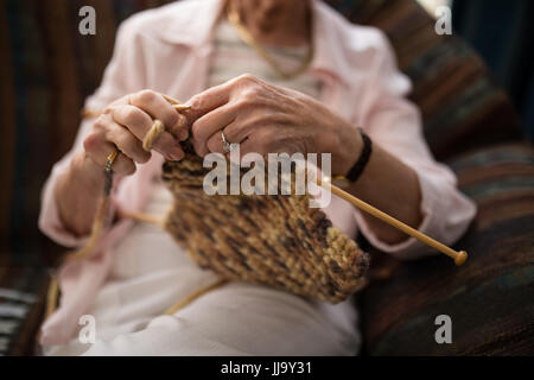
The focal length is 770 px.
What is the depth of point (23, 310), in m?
1.011
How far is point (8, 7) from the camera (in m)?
1.106
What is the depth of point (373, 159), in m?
0.844
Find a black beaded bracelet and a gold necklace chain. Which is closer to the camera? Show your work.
Black beaded bracelet: pixel (361, 159), depth ≈ 83.6 cm
Gold necklace chain: pixel (262, 51), depth ≈ 101.5 cm
Compare the depths: 83.6 < 101.5
Answer: black beaded bracelet
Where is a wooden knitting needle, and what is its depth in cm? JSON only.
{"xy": [394, 222], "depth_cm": 76.1}
